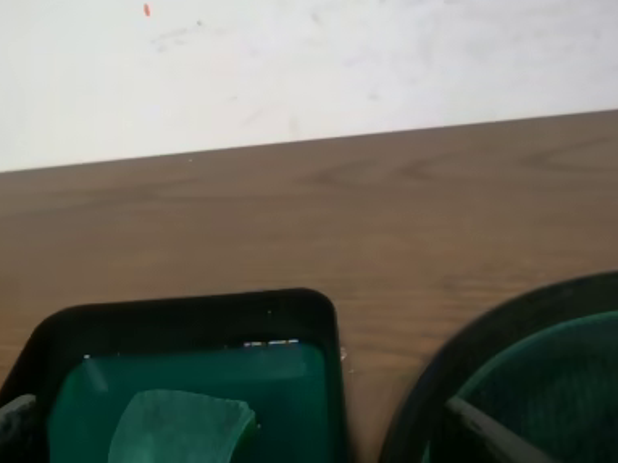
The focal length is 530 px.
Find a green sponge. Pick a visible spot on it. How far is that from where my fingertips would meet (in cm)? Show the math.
Where the fingertips would meet: pixel (235, 426), depth ≈ 9.5 cm
Green sponge: pixel (181, 428), depth ≈ 26.0 cm
Ahead = object depth - fingertip depth = 26.0 - 9.5 = 16.5 cm
Right of the fingertips ≈ -2.8 cm
Down from the fingertips ≈ 5.9 cm
Total distance = √(ahead² + right² + down²) = √(16.5² + (-2.8)² + 5.9²) = 17.7 cm
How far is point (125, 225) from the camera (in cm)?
51.4
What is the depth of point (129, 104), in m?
0.61
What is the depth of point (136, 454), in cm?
25.3
